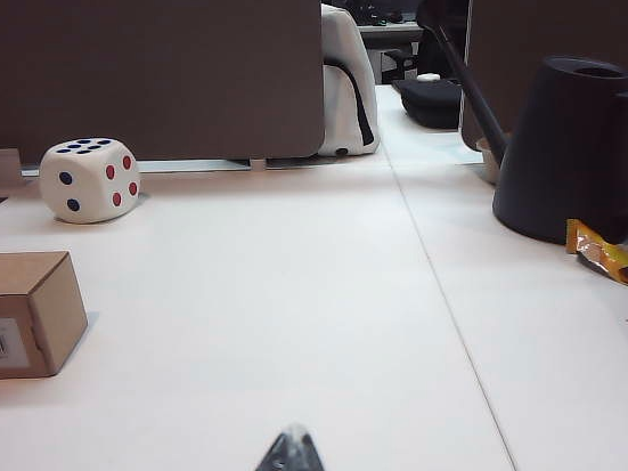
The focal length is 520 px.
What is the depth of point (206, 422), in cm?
32.3
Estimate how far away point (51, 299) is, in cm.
36.3
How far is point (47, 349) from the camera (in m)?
0.356
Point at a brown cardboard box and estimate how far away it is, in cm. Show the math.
Pixel: (29, 314)
Opposite edges: (29, 253), (29, 376)
Size in the image = 376 - 253 = 123 px
True size: about 8.9 cm
Distance from the camera = focal length * true size / size in the image = 520 * 8.9 / 123 = 37.6 cm
